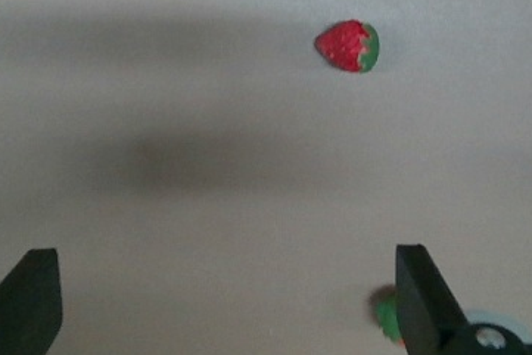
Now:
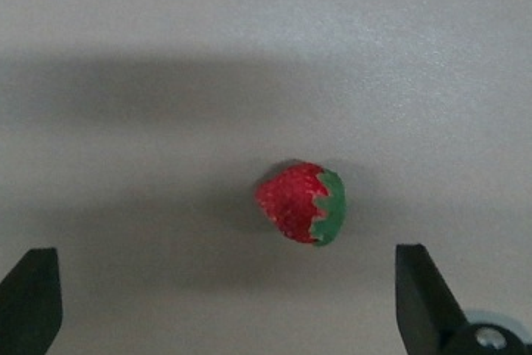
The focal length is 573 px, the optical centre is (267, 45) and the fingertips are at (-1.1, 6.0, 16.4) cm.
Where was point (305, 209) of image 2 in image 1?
[354, 47]
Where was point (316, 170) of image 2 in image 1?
[361, 23]
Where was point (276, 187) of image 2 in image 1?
[332, 35]
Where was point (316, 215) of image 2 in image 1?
[361, 50]
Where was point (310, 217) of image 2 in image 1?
[357, 52]
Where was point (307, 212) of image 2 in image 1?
[355, 49]
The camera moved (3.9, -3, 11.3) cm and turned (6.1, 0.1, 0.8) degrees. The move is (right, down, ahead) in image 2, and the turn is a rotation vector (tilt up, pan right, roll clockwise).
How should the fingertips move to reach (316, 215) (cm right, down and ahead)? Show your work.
Match in image 1: (361, 50)
Lens distortion: small
With the camera's turn undone = (361, 50) rotated by (-6.1, -0.1, -0.8) degrees = (361, 110)
Disparity in y = 110 − 215 = -105 px
Pixels from centre = 110 − 45 = 65 px
Depth = (focal length × move down − pixels from centre × move ahead) ÷ disparity = (573 × (-3) − 65 × 11.3) ÷ (-105) = (-1719 − 734.5) ÷ (-105) = -2453.5 ÷ (-105) = 23.4 cm
Right of the camera = (x − centre x) × depth ÷ focal length = (316 − 267) × 23.4 ÷ 573 = 2.0 cm
Down from the camera = (y − centre y) × depth ÷ focal length = (215 − 45) × 23.4 ÷ 573 = 6.9 cm
From the fingertips = (right, down, depth) − fingertips = (2.0, 6.9, 23.4) − (-1.1, 6.0, 16.4) = (3.1, 0.9, 7.0) cm
Between the fingers? no
